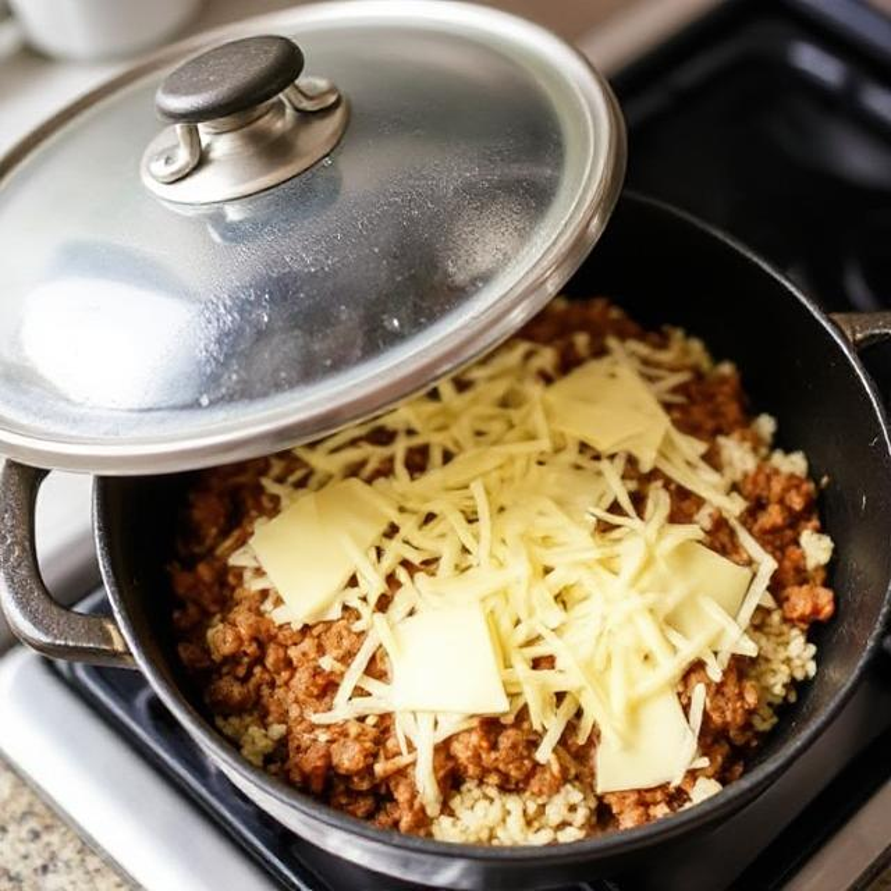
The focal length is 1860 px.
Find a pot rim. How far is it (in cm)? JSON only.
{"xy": [528, 852], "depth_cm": 54.3}
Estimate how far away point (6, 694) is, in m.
0.658
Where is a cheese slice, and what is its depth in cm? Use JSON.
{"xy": [318, 545], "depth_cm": 63.6}
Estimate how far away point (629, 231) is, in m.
0.728
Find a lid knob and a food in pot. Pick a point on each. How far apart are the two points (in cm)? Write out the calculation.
Lid knob: at (245, 112), depth ≈ 58.0 cm
Food in pot: at (511, 589), depth ≈ 61.6 cm
Difference across the image ≈ 17.3 cm
Depth difference = 61.6 − 58.0 = 3.6 cm
Distance = √(difference across the image² + depth difference²) = √(17.3² + 3.6²) = 17.7 cm
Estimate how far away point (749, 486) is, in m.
0.678
